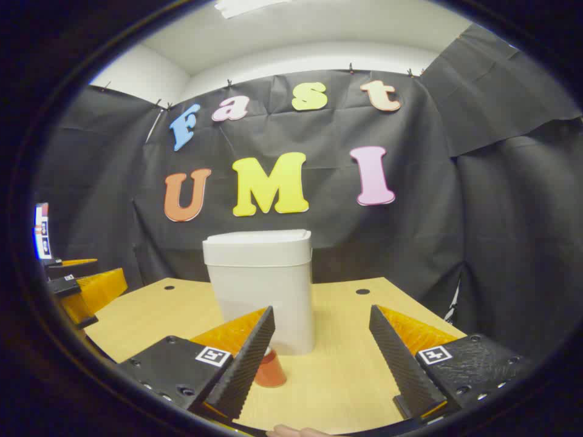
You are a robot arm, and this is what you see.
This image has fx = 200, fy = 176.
the bin at 263,291 distance from point 286,332 = 4.2 inches
shallower of the bin at 263,291 and the orange-red pop can at 270,368 = the orange-red pop can
point 188,328 depth (from camera) = 16.2 inches
point 181,120/point 361,250 closer to camera = point 361,250
distance from the orange-red pop can at 270,368 to point 361,250 = 26.0 inches
point 188,328–point 359,86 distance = 55.0 inches
camera depth of point 282,170 = 32.9 inches
